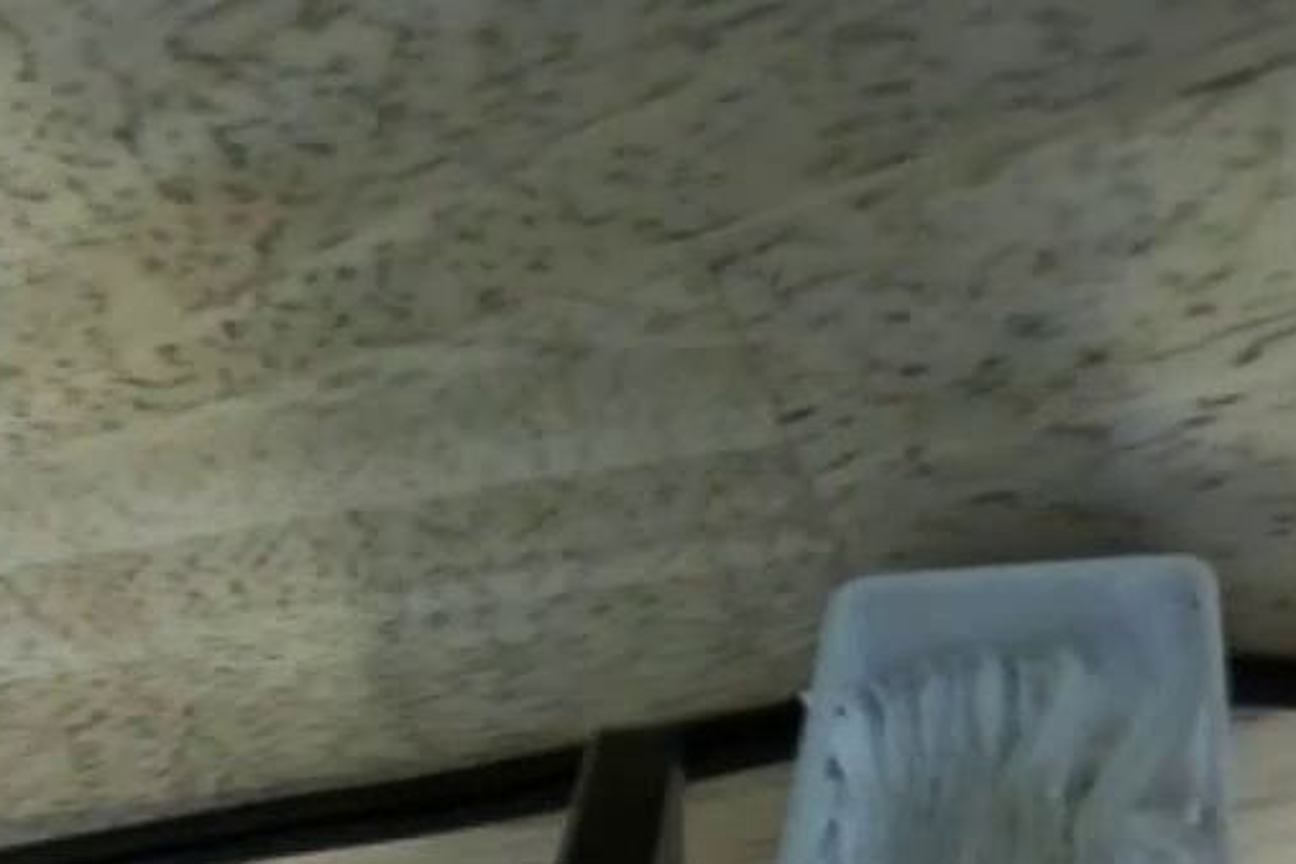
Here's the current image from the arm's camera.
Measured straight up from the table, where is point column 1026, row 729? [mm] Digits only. 31
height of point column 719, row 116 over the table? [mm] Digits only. 0
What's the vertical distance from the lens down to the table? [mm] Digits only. 166
